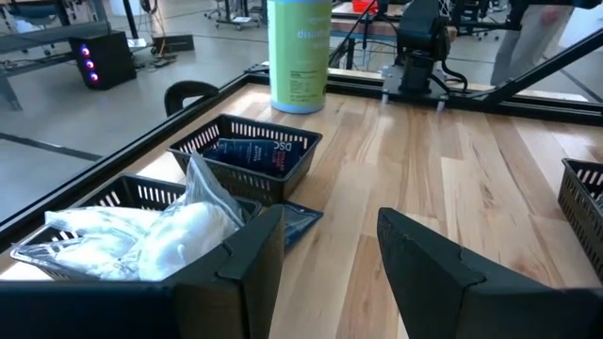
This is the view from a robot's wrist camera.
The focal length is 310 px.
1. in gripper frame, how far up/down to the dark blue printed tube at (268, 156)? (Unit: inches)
Down 2.2 inches.
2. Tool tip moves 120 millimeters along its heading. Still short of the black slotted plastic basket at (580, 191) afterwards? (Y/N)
Y.
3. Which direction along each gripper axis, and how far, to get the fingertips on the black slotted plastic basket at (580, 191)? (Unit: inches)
Right 10.6 inches, then down 2.6 inches, then forward 7.3 inches.
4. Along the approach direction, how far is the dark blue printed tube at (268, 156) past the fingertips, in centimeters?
Approx. 26.5 centimeters.
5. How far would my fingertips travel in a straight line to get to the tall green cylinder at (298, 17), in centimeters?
Approx. 44.6 centimeters.
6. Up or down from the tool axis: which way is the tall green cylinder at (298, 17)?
Up.
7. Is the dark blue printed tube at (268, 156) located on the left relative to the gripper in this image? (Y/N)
Y.
